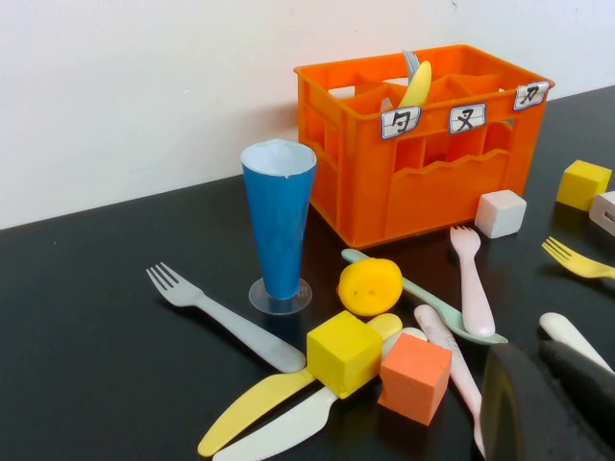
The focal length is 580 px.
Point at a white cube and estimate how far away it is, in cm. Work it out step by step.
Location: (501, 211)
Edges: (495, 237), (506, 190)
Size in pixels = sqrt((506 - 495)**2 + (237 - 190)**2) = 48 px
True size ~ 4.7 cm
Distance = focal length * true size / size in pixels = 580 * 4.7 / 48 = 56.8 cm
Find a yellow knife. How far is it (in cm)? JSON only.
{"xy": [276, 388], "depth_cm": 39.0}
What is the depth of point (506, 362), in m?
0.10
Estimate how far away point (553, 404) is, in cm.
8.6
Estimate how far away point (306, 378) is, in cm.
39.5
